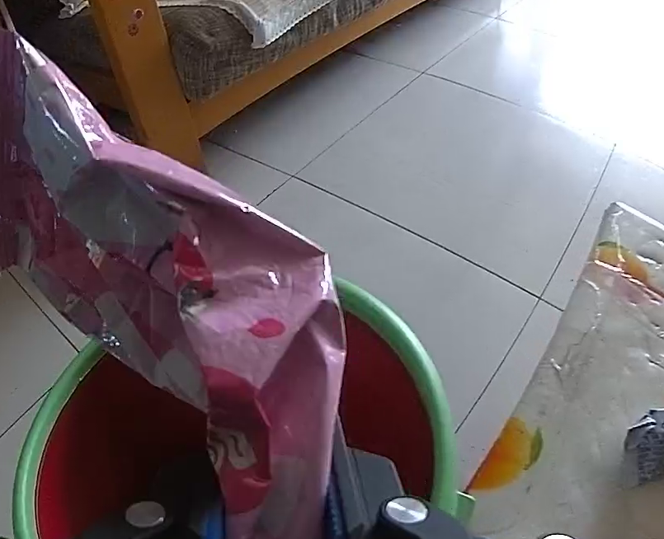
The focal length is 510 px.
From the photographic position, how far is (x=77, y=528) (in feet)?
0.831

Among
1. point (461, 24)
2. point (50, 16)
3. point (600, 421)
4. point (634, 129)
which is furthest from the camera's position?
point (461, 24)

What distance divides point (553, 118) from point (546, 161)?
210mm

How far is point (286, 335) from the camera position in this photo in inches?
3.52

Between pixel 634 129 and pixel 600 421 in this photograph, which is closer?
pixel 600 421

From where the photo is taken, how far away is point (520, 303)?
85.6 cm

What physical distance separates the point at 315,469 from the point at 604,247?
0.342 meters

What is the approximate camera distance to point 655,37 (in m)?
1.634

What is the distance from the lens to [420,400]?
0.251 meters

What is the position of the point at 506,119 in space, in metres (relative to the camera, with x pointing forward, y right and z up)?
(1.226, 0.457, 0.387)

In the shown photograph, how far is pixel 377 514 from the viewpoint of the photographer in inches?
3.06

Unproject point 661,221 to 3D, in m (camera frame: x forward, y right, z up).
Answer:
(0.970, 0.748, 0.114)

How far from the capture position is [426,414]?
0.793 feet

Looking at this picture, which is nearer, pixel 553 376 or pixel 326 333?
pixel 326 333

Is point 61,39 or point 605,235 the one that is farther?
point 61,39

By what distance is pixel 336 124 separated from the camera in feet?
4.069

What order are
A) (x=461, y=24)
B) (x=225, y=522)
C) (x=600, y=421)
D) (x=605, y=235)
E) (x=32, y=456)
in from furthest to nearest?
(x=461, y=24), (x=605, y=235), (x=600, y=421), (x=32, y=456), (x=225, y=522)

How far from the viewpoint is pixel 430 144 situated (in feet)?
3.822

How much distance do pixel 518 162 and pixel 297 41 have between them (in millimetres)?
575

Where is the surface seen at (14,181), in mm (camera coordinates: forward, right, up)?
(93, -68, 20)

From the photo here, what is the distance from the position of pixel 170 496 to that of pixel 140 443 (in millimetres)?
297

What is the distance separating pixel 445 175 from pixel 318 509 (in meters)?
1.067

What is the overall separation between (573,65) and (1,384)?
5.887 feet
